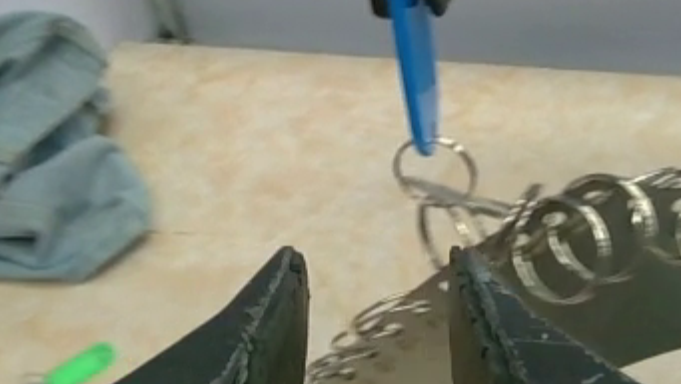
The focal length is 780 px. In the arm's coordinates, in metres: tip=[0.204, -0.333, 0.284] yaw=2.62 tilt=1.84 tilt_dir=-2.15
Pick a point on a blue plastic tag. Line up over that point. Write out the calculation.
Blue plastic tag: at (412, 57)
Going straight down, the gripper lands: below the picture
Offset right in the picture ≈ 0.014 m
Offset up in the picture ≈ 0.016 m
Picture right, in the arm's axes = (cos(yaw), sin(yaw)) = (cos(2.62), sin(2.62)) = (-0.867, 0.498)
Picture up, in the arm's axes = (-sin(yaw), cos(yaw)) = (-0.498, -0.867)
Move = offset right × picture right + offset up × picture up = 0.014 × (-0.867, 0.498) + 0.016 × (-0.498, -0.867) = (-0.020, -0.007) m
New position = tip + move = (0.204, -0.333) + (-0.020, -0.007) = (0.184, -0.340) m
Length of the move = √((-0.020)² + (-0.007)²) = 0.021 m
Lined up before moving (within 0.02 m)? 0.021 ≥ 0.02, so no
